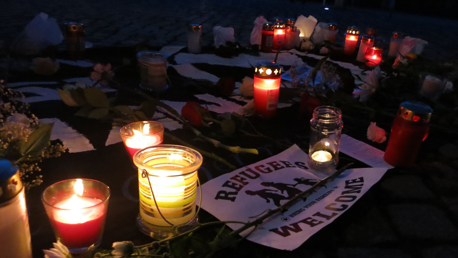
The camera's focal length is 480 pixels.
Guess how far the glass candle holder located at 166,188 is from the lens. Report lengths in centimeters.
63.0

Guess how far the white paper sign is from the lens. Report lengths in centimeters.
78.1

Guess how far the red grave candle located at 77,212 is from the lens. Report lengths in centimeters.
59.6

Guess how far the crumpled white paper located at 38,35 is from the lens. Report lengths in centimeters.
148.2

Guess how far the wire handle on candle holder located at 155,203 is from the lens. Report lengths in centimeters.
61.4

